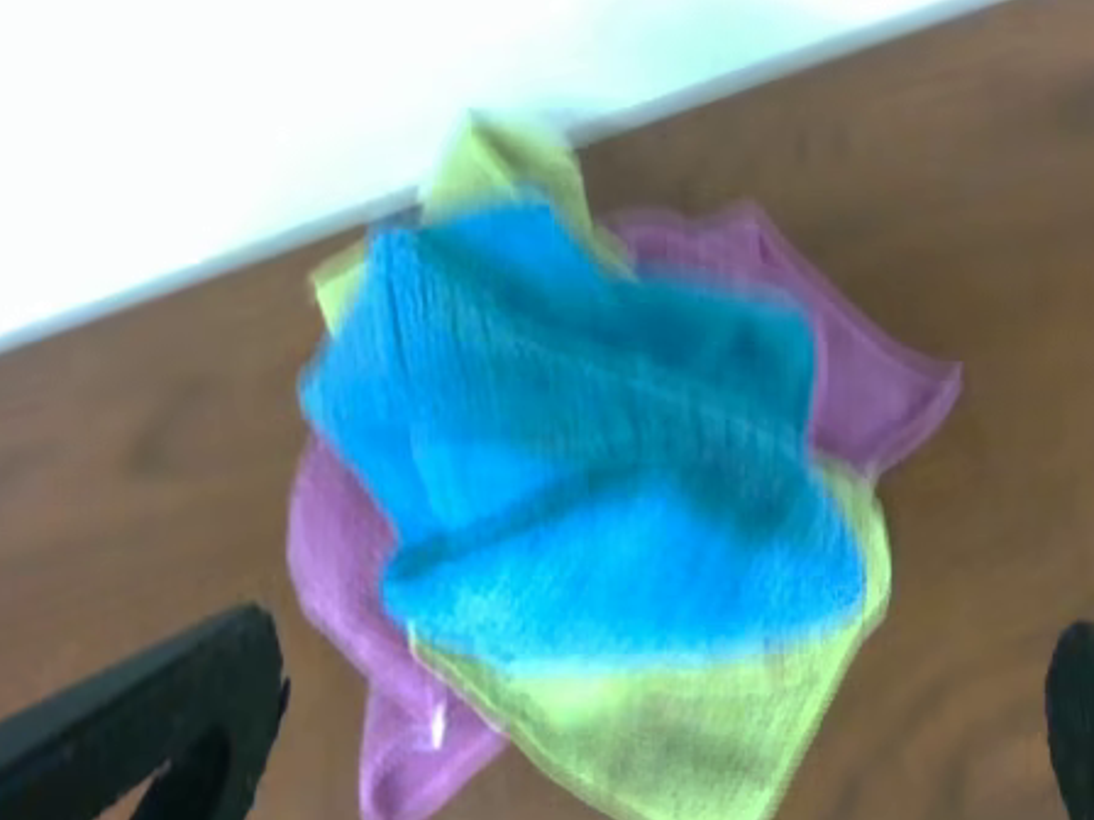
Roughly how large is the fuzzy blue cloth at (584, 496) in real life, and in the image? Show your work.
Actual size ≈ 15.4 cm
Edge pixels: (523, 204), (620, 667)
Apparent size = √((620 - 523)² + (667 - 204)²) = 473 px
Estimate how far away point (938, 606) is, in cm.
30.6
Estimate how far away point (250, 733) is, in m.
0.089
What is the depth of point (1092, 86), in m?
0.405
